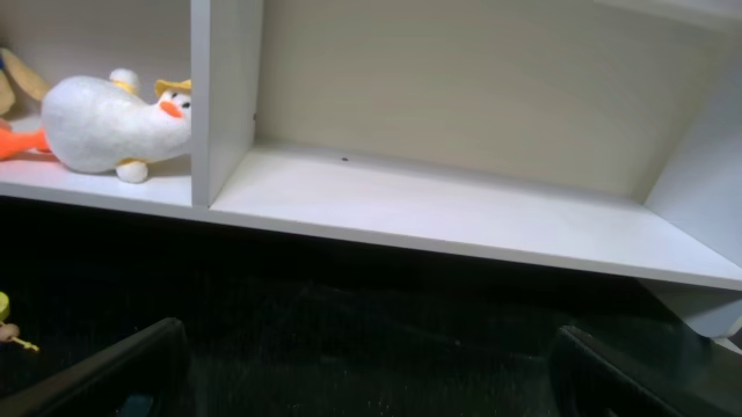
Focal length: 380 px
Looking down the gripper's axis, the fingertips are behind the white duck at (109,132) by 18.4 cm.
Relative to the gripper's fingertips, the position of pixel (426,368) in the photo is lower.
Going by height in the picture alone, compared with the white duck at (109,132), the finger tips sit lower.
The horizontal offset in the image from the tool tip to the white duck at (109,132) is 20.5 cm left.
